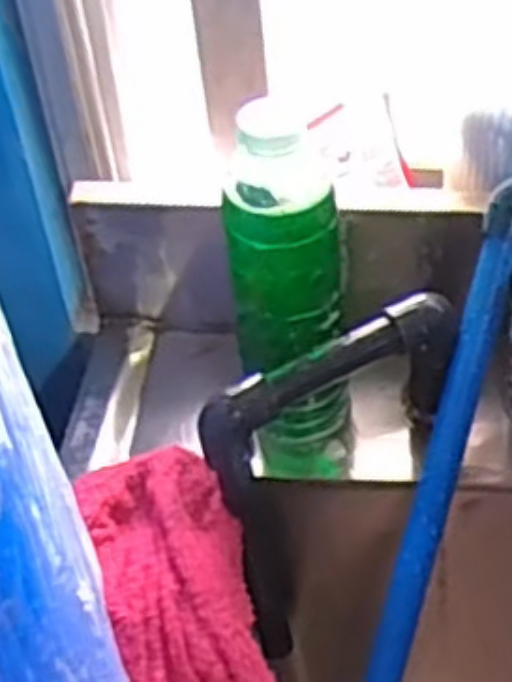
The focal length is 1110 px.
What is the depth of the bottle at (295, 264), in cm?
59.2
